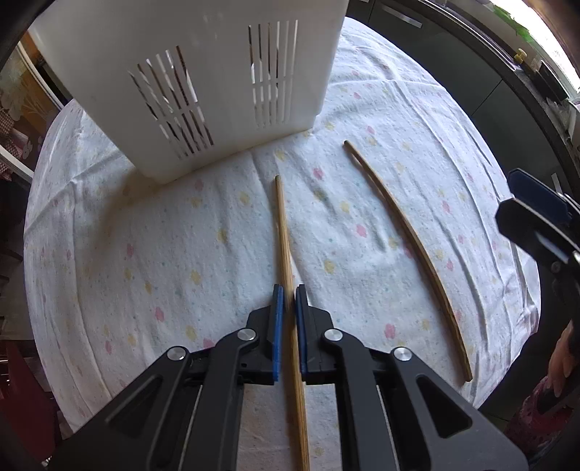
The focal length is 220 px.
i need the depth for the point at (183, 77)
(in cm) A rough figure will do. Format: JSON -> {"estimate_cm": 7}
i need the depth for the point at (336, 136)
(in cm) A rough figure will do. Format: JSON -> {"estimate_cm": 16}
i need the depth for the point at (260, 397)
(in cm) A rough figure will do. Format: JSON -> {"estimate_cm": 11}
